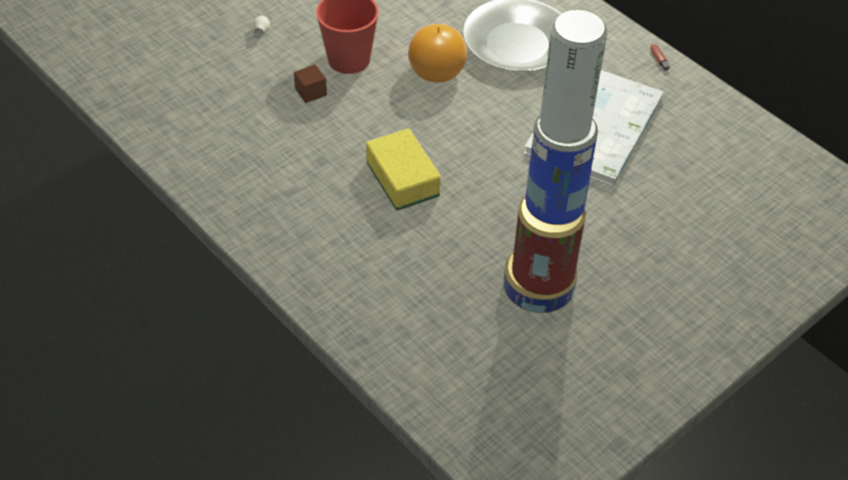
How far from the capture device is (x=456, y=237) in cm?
152.7

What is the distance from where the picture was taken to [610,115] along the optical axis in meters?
1.651

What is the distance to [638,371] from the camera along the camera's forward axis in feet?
4.607

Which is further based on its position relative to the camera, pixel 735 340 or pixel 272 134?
pixel 272 134

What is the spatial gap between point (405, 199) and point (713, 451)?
3.249ft

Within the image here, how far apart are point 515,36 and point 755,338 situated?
0.577m

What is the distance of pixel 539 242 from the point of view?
4.447 feet

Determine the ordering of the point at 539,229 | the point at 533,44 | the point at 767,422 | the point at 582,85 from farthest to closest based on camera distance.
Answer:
the point at 767,422 > the point at 533,44 > the point at 539,229 > the point at 582,85

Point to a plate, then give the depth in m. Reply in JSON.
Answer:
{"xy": [511, 33], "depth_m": 1.770}

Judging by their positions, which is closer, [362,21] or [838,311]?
[362,21]

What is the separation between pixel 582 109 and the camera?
1220 millimetres

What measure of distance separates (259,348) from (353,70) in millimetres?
826

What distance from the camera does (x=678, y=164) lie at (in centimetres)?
161.5

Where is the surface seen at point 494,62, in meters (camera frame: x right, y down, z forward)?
(0.097, -0.243, 1.709)

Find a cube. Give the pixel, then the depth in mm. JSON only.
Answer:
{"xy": [310, 83], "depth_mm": 1652}

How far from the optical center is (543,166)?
1287mm

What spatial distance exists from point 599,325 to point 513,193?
0.735 feet

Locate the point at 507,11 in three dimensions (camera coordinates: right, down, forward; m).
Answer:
(0.120, -0.327, 1.789)

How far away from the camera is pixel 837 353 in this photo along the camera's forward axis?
2358 mm
